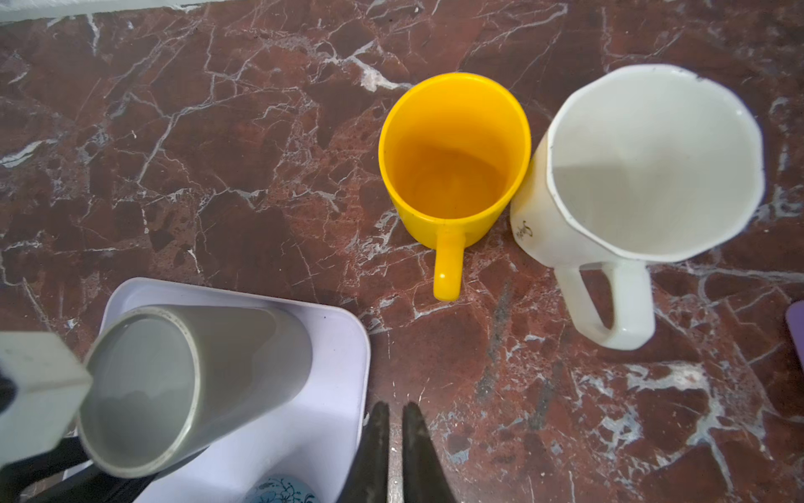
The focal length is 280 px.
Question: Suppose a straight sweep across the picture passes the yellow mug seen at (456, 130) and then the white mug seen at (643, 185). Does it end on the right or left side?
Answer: right

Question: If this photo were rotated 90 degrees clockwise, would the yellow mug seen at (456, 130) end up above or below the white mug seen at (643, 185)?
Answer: above

